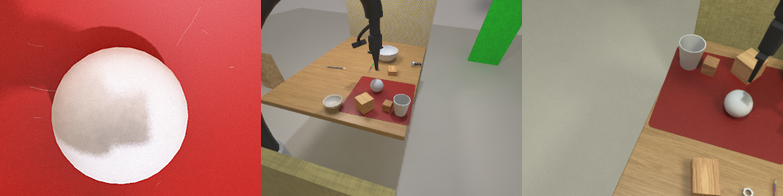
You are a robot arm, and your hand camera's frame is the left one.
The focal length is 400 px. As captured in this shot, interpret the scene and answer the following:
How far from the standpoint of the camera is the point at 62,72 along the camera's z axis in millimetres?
226

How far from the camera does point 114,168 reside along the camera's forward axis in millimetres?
175

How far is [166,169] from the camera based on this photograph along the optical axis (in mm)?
256

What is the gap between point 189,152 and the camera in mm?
250

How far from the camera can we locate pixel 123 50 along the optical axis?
7.39 inches

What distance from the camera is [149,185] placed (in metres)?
0.26

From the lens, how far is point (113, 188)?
0.858ft

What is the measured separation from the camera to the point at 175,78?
0.19 meters

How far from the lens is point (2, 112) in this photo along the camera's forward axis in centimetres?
23.7
